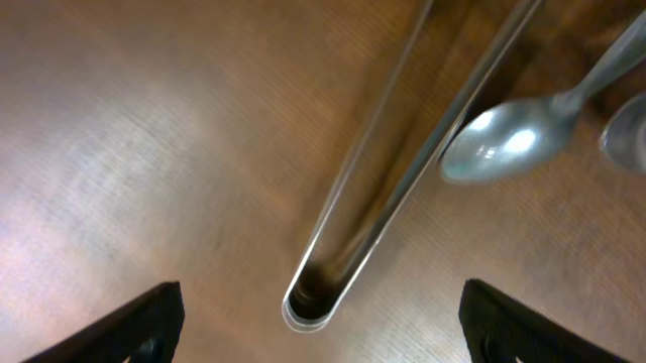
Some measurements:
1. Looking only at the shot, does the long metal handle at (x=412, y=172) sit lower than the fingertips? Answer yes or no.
No.
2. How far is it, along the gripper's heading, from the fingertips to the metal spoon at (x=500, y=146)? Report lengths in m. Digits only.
0.037
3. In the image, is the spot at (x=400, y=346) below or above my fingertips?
Below.
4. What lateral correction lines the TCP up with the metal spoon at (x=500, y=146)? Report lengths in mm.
63 right
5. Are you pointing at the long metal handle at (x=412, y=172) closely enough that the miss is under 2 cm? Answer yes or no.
No.
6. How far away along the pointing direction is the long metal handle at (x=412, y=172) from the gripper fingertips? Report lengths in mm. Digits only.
52
